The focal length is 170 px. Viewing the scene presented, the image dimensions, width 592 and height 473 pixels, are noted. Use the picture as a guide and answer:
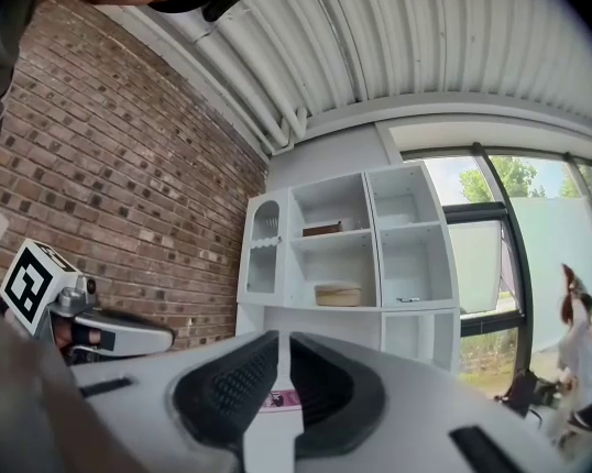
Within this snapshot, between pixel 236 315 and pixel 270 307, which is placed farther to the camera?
pixel 270 307

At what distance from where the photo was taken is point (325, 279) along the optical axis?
3.007 ft

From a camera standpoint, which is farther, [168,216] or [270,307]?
[270,307]

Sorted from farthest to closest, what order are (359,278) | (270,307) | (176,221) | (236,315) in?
(270,307) > (236,315) > (359,278) > (176,221)

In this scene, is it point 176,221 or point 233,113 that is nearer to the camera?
point 176,221

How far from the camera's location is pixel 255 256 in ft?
2.867

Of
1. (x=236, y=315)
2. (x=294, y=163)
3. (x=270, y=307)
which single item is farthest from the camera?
(x=294, y=163)

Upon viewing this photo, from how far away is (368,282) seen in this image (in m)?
0.815

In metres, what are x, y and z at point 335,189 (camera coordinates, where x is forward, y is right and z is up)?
(0.916, 0.219, 0.264)

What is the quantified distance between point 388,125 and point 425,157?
0.465 metres

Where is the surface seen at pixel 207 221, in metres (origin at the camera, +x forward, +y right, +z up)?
(0.856, -0.490, 0.089)

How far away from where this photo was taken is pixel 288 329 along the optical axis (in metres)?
0.971

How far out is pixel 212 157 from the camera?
0.933 m

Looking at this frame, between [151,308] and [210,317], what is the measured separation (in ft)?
1.092

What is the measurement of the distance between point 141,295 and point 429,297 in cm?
128.2

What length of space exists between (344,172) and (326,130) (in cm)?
49.9

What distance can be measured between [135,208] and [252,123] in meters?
1.020

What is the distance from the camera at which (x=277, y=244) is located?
81.9 cm

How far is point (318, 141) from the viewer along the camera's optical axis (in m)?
1.449

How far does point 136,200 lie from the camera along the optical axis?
1.679 ft

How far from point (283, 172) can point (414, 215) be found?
1105mm

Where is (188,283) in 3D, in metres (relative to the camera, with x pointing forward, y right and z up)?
(0.692, -0.518, -0.219)

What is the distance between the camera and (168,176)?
0.658m
